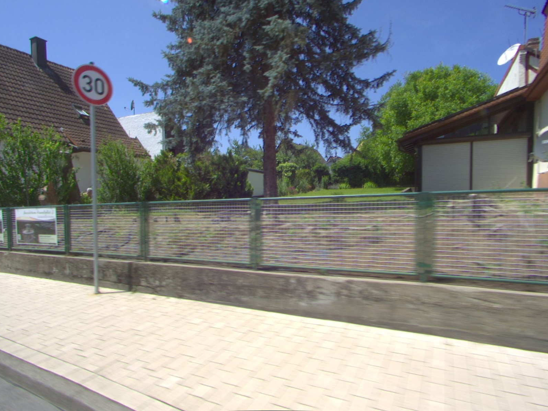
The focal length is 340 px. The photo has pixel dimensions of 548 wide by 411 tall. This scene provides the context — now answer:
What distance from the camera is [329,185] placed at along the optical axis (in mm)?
36487

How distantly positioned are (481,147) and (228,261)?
43.5 ft

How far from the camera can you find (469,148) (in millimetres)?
14114

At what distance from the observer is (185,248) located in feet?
18.8

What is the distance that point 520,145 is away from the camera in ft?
43.8

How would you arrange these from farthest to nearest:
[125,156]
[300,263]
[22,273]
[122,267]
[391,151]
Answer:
[391,151] → [125,156] → [22,273] → [122,267] → [300,263]

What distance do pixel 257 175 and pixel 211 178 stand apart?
1007 centimetres

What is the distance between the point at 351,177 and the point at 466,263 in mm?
32720

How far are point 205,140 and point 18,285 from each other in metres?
9.65

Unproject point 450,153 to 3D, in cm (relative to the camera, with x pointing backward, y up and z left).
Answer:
(-1440, 212, -749)

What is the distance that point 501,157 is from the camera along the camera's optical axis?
13.6 metres

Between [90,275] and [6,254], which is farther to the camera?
[6,254]

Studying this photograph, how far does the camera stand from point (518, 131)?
1553 cm

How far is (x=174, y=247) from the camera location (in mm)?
5817

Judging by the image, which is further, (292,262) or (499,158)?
(499,158)

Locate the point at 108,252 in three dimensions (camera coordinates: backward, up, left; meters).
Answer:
(-6.04, -0.83, 3.01)

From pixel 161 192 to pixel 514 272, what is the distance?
48.3ft

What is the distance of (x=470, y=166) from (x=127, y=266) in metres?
13.9

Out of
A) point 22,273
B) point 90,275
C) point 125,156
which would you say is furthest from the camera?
point 125,156

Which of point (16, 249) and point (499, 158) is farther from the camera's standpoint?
point (499, 158)

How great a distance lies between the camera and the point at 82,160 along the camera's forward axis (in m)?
17.0

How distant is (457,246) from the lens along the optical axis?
4038 mm

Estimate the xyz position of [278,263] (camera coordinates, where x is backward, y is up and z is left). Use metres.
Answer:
(-4.51, -0.75, -0.05)
